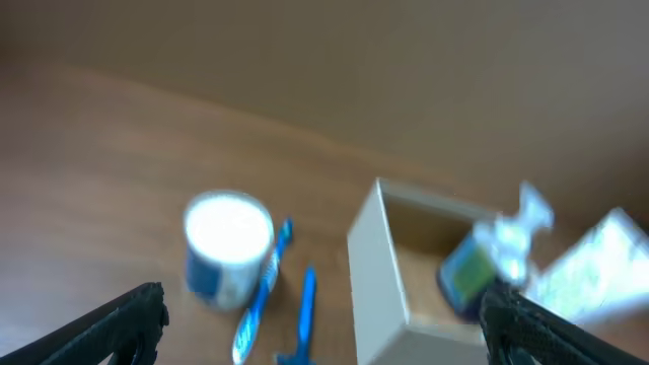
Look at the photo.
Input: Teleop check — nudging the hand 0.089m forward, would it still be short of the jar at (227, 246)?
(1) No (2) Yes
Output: (2) Yes
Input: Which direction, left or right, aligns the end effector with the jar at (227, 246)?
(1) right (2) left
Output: (2) left
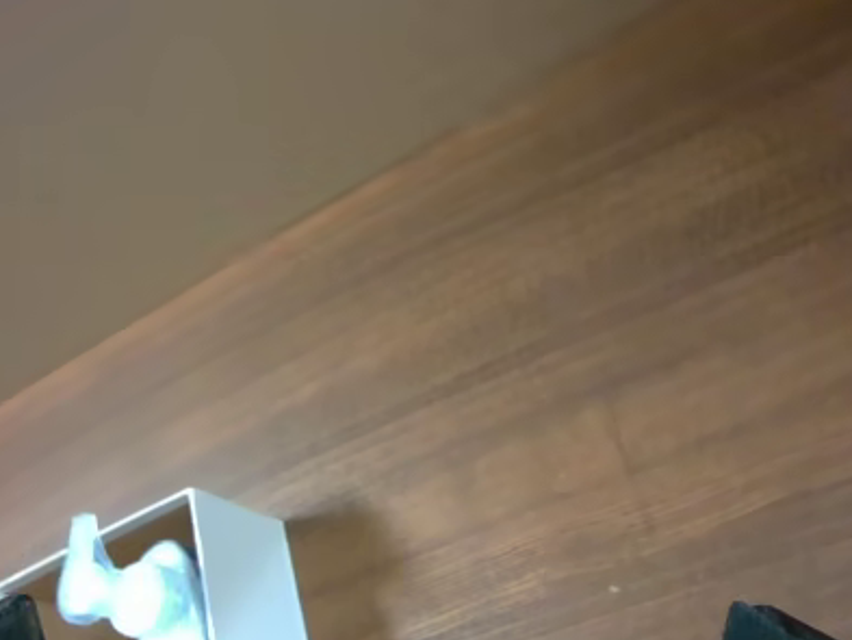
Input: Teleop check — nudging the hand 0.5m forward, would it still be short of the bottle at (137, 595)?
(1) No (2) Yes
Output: (1) No
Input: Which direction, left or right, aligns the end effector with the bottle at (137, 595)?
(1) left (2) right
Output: (1) left
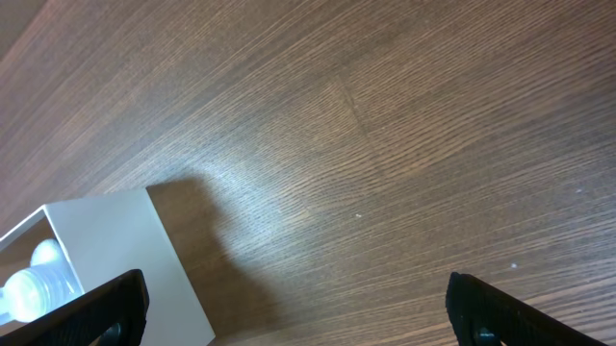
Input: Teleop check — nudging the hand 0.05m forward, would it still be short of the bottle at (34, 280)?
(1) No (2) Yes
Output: (2) Yes
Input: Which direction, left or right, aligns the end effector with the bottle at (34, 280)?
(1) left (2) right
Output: (1) left
